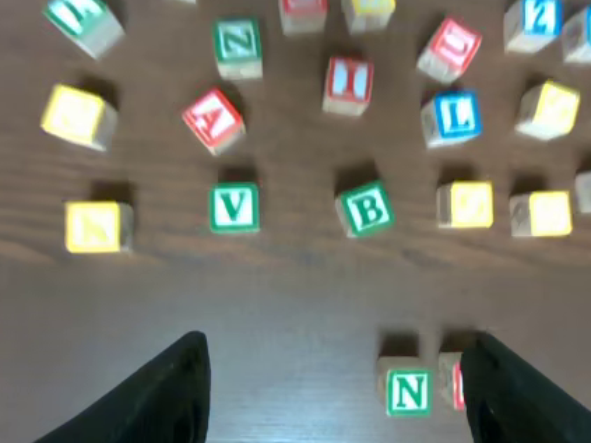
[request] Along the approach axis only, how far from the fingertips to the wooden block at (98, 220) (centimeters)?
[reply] 17.4 centimeters more.
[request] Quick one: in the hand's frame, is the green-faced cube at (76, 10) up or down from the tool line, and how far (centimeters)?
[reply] Shift 5.3 centimeters up.
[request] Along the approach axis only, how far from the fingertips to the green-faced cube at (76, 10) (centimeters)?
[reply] 24.1 centimeters more.
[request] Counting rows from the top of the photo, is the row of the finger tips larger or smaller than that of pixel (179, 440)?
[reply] The row number is smaller for the finger tips.
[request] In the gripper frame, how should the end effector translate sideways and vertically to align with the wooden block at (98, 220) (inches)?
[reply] Go 5.7 inches to the left and 2.5 inches down.
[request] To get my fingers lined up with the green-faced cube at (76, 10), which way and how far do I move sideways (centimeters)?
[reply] It's 16.5 centimeters to the left.
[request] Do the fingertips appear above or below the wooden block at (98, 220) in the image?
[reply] In the image, the fingertips are below the wooden block at (98, 220).
